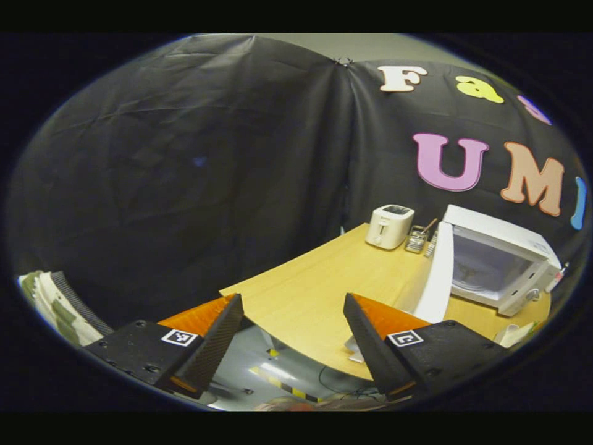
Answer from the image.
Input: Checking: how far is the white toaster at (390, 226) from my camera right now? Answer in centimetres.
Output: ~60.9 cm
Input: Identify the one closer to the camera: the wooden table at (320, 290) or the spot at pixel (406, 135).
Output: the wooden table at (320, 290)
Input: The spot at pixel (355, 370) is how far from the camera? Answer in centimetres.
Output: ~23.0 cm
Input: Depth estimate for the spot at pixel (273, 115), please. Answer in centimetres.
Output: ~55.9 cm
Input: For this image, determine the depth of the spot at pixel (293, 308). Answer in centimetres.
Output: ~39.4 cm
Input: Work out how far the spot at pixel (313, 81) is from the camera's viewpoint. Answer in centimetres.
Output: ~58.3 cm
